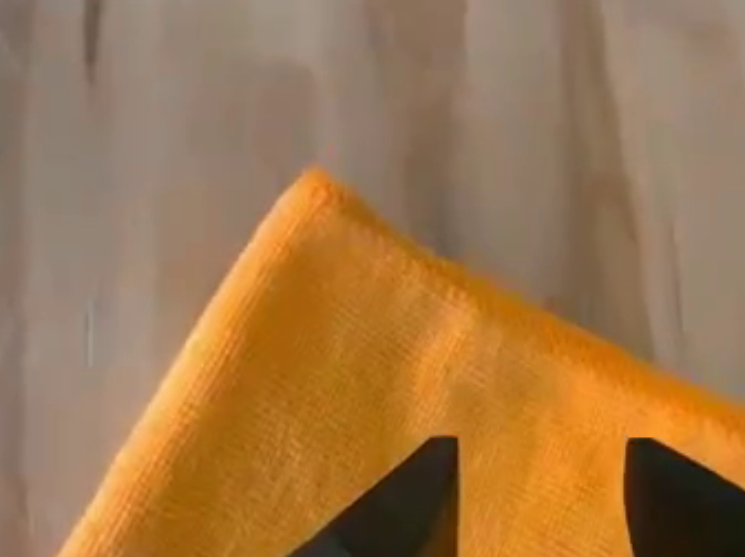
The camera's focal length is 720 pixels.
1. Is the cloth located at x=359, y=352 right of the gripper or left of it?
That's left.
